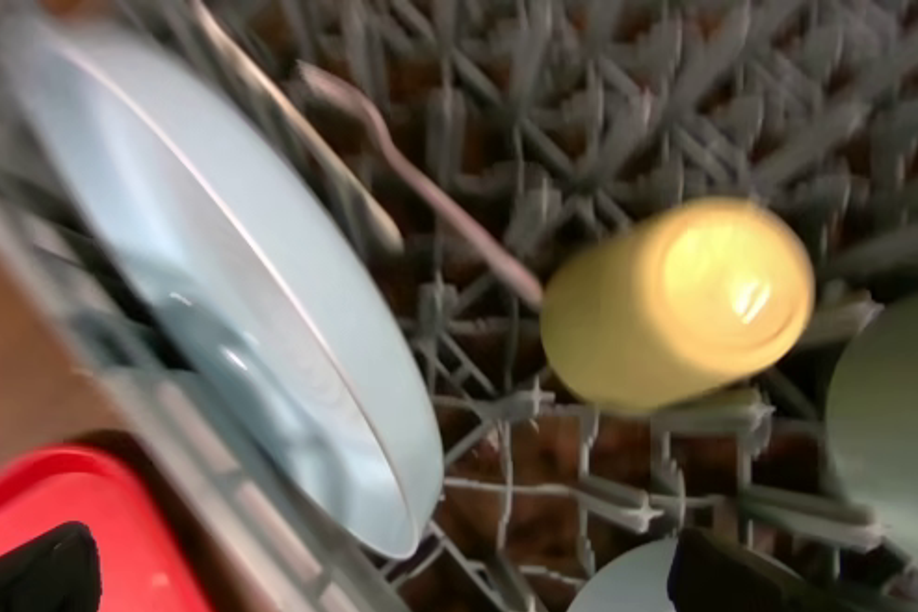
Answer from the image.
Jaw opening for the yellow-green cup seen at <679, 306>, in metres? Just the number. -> 0.059
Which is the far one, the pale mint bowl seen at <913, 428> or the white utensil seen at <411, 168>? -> white utensil
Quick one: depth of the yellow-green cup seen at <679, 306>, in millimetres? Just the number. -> 187
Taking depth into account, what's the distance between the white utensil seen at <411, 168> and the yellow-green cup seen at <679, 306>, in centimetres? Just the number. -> 14.5
